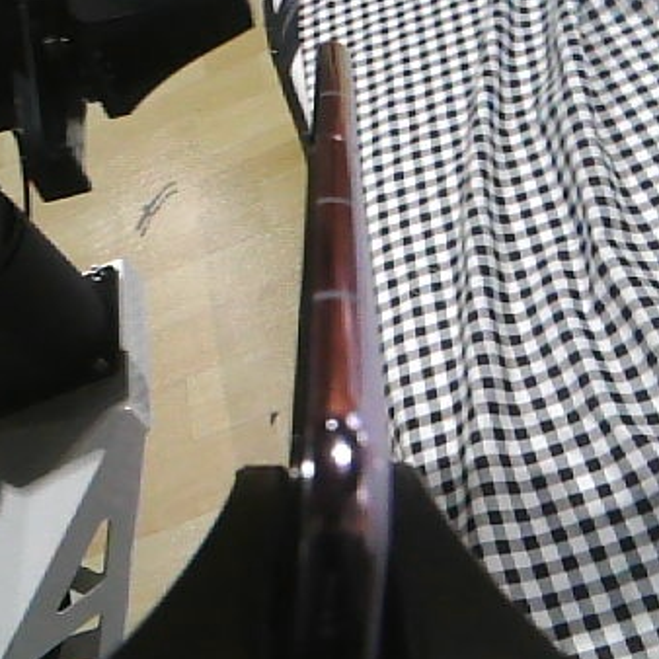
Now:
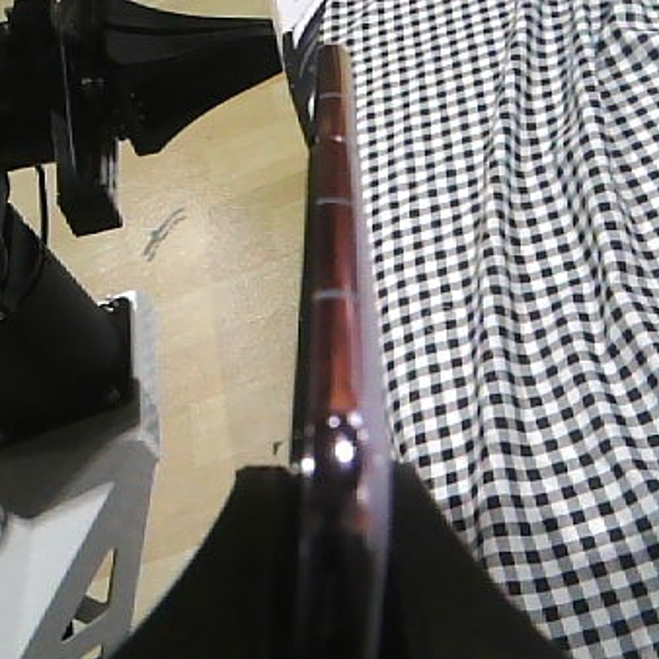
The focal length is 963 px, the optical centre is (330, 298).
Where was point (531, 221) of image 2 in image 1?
[515, 179]
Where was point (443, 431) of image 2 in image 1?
[431, 394]
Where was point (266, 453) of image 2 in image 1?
[263, 424]
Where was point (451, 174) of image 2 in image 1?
[435, 135]
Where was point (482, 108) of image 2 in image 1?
[464, 66]
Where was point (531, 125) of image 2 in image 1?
[514, 82]
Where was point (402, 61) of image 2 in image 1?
[383, 22]
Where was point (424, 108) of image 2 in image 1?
[406, 69]
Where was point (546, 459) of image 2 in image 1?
[534, 417]
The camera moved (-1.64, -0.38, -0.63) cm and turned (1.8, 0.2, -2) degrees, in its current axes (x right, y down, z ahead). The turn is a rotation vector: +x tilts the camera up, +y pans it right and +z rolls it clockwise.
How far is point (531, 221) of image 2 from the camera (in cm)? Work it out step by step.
Same point in image 1: (515, 179)
Lens distortion: small
Without the rotation = (515, 179) rotated by (-1.8, -0.2, 2) degrees = (514, 216)
Shift in x = 514 - 531 = -17 px
Pixels from centre = 514 - 330 = 184 px
Depth = (focal length * move right - pixels from centre * move ahead) / shift = (963 * (-1.64) - 184 * (-0.63)) / (-17) = (-1579.32 - (-115.92)) / (-17) = -1463.4 / (-17) = 86.1 cm
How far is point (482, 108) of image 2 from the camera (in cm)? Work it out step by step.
Same point in image 1: (464, 66)
Lens distortion: small
Without the rotation = (464, 66) rotated by (-1.8, -0.2, 2) degrees = (467, 103)
Shift in x = 467 - 482 = -15 px
Pixels from centre = 467 - 330 = 137 px
Depth = (focal length * move right - pixels from centre * move ahead) / shift = (963 * (-1.64) - 137 * (-0.63)) / (-15) = (-1579.32 - (-86.31)) / (-15) = -1493.01 / (-15) = 99.5 cm
